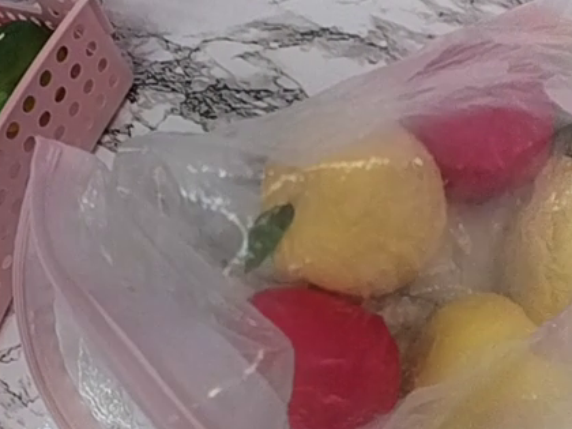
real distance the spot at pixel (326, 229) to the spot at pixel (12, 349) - 19.0 centimeters.
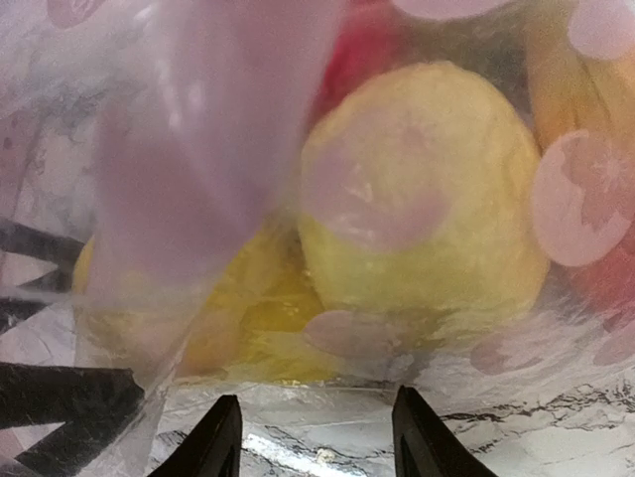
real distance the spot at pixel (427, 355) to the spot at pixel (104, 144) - 20.2 centimeters.
